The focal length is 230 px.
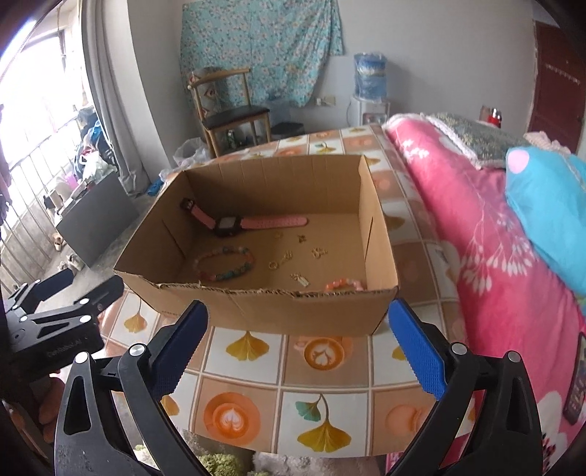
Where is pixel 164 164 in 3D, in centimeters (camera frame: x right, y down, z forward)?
(-107.5, -61.4, 148.4)

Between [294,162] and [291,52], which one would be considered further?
[291,52]

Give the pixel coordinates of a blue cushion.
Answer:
(546, 205)

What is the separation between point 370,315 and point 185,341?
6.37 inches

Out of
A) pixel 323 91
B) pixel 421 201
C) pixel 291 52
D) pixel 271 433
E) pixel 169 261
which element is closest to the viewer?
pixel 271 433

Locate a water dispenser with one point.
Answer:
(370, 95)

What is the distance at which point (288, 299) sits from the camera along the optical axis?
0.174m

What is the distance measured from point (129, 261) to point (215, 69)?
1.884 metres

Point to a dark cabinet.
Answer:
(95, 216)

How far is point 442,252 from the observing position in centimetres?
30.1

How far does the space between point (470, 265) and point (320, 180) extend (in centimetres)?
27.5

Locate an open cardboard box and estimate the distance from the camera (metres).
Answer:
(256, 311), 0.203 metres

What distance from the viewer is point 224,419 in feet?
0.595

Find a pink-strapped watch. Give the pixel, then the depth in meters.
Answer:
[253, 222], 0.383 meters

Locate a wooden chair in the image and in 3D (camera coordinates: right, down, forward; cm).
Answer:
[231, 114], at (-45.0, -84.0, 126.9)

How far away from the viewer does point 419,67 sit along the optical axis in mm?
1286

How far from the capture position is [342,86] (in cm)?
152.9

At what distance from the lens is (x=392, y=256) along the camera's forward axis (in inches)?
6.80

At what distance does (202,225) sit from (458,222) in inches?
18.34

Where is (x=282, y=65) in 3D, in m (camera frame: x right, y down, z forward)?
(-0.135, -1.421, 1.410)

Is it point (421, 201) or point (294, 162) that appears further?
point (421, 201)

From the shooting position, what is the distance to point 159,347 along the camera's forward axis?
0.222 ft

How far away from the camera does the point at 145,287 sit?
0.203 metres
